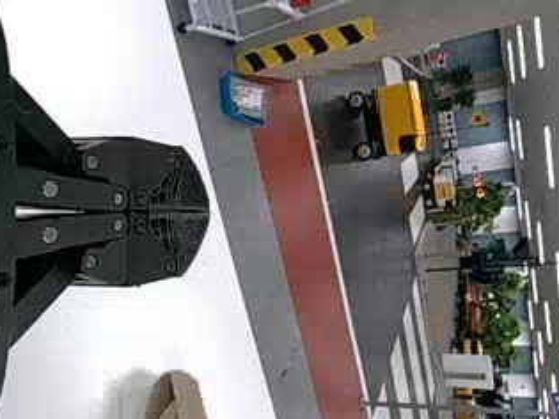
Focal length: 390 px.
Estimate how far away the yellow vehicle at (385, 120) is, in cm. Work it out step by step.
Real size ≈ 69.1 cm
Endpoints: (380, 88), (392, 154)
Size in pixels = √((392 − 380)² + (154 − 88)²) = 67 px
Depth = focal length × real size ÷ size in pixels = 390 × 69.1 ÷ 67 = 402.2 cm
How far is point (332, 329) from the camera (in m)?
3.023
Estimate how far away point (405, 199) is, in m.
6.725
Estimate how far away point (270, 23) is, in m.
2.009
